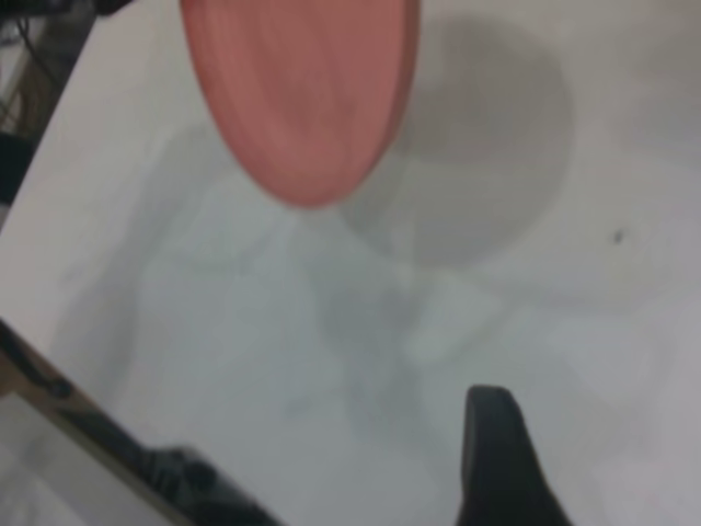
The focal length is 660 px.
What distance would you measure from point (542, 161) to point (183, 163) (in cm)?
34.4

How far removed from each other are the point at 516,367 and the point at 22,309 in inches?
21.59

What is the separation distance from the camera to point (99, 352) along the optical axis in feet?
2.001

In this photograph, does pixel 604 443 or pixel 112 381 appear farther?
pixel 112 381

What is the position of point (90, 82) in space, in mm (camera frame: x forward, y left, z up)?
(764, 289, 212)

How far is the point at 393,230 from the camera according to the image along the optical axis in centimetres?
45.5

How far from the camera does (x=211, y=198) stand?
0.579 m

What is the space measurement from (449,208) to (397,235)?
1.62 inches

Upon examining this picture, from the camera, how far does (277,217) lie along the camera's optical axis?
0.525m

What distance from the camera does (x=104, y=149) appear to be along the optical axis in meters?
0.705

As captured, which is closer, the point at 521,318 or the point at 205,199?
the point at 521,318

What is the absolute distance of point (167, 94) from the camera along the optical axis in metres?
0.666

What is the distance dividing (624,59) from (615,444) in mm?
219

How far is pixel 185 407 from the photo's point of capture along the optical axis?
525 mm

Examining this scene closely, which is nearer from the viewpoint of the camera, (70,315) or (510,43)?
(510,43)

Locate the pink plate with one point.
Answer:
(301,92)

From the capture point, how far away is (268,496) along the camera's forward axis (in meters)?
0.453

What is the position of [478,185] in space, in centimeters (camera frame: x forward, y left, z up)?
(42.6, -8.5, 5.3)
